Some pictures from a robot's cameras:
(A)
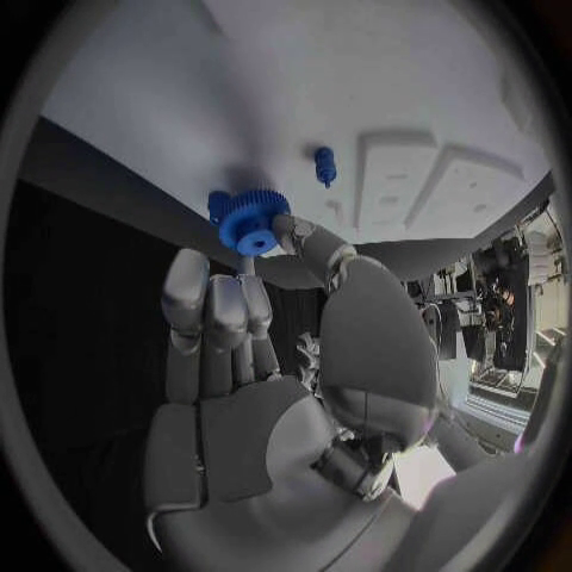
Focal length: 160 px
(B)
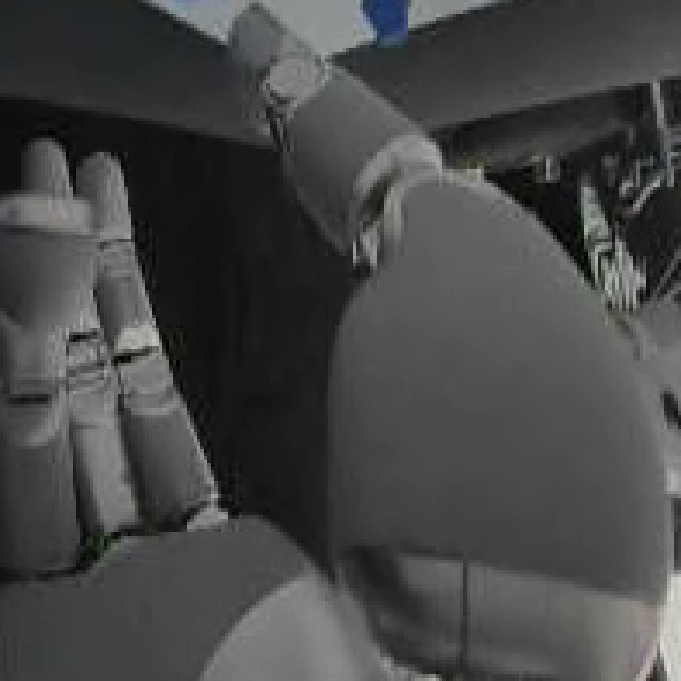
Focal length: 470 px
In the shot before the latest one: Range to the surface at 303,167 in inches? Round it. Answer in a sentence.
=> It's roughly 4 in from the lens.
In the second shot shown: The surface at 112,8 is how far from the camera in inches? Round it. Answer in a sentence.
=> That's 6 in.
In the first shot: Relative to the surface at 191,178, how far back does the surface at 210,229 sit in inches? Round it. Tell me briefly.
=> Estimated 4 in.
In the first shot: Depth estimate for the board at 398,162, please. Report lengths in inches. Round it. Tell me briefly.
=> Estimated at 3 in.
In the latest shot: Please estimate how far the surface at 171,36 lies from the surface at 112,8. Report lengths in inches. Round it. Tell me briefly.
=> Best guess: 2 in.
